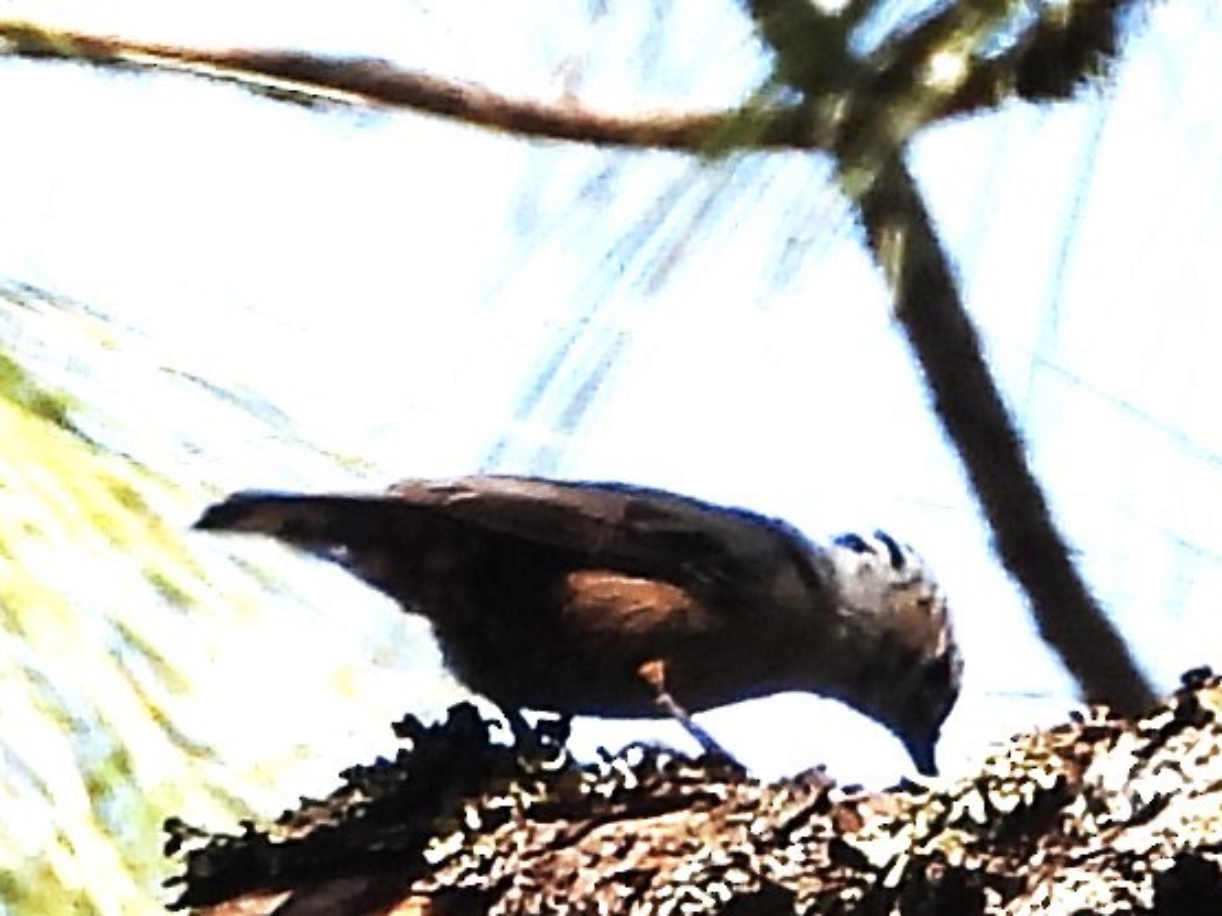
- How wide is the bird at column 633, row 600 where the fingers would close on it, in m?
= 0.033
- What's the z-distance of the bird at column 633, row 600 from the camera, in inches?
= 21.8
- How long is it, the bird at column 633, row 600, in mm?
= 112
